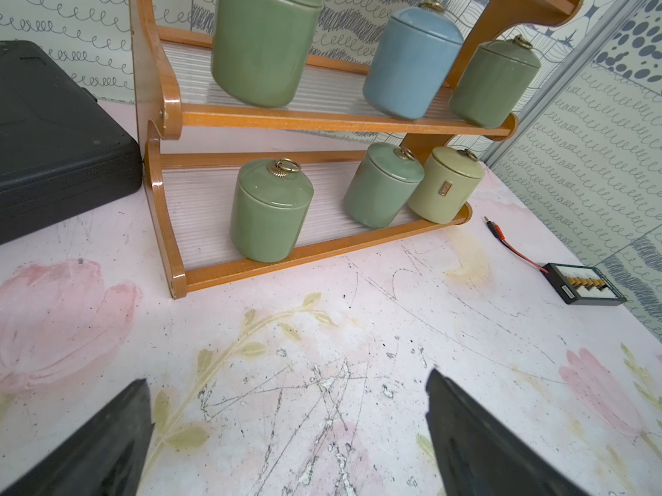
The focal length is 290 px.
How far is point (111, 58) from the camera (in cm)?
42.4
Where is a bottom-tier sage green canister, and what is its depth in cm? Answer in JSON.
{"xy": [454, 171], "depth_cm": 40.3}
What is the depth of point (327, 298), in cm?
33.1
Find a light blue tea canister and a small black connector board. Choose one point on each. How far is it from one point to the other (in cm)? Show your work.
Light blue tea canister: pixel (420, 44), depth ≈ 26.0 cm
Small black connector board: pixel (579, 284), depth ≈ 48.7 cm
Gap in the image plane ≈ 44.4 cm
Depth gap = 48.7 − 26.0 = 22.7 cm
Total distance = √(gap in the image plane² + depth gap²) = √(44.4² + 22.7²) = 49.9 cm
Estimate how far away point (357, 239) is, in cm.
37.7
